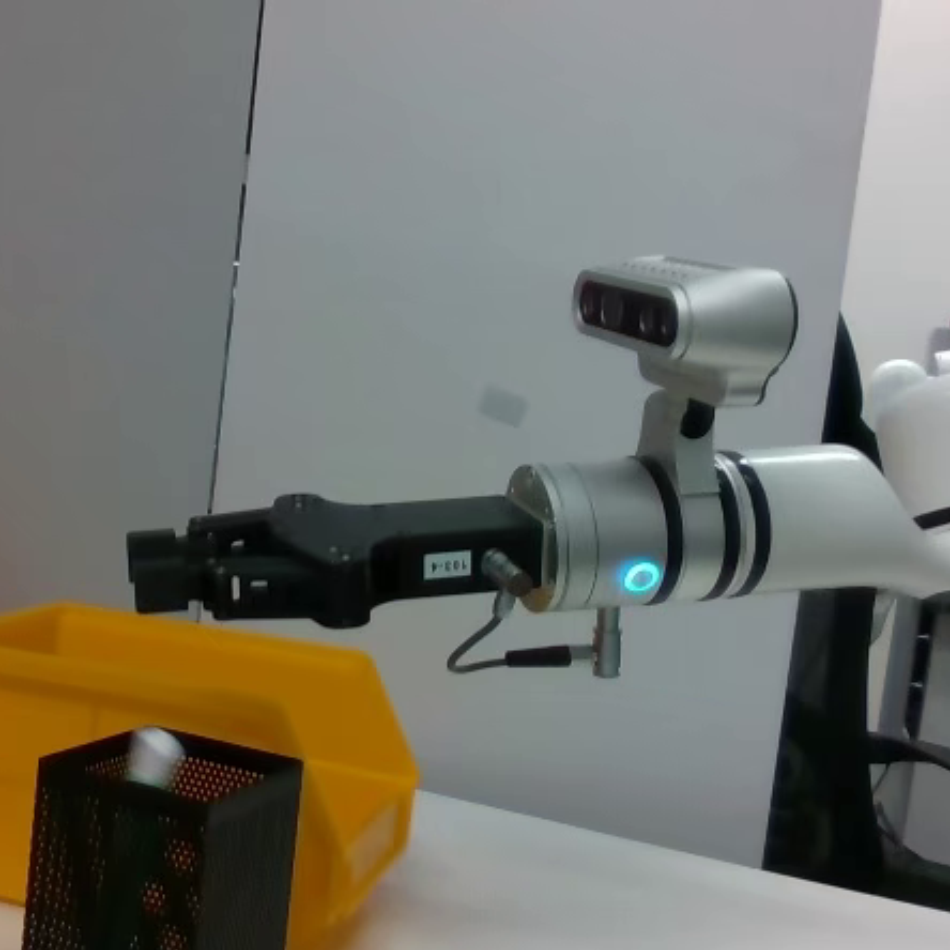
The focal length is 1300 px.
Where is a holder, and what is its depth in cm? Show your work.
Position in the image: (157, 901)
Endpoints: (27, 871), (290, 895)
Size in the image = √((290 − 27)² + (895 − 871)²) = 264 px
Actual size ≈ 9.6 cm
Distance = focal length × actual size / size in the image = 1300 × 9.6 / 264 = 47.3 cm
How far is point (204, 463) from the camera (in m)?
0.91
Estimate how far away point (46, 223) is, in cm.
71.5
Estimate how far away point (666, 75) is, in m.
0.83
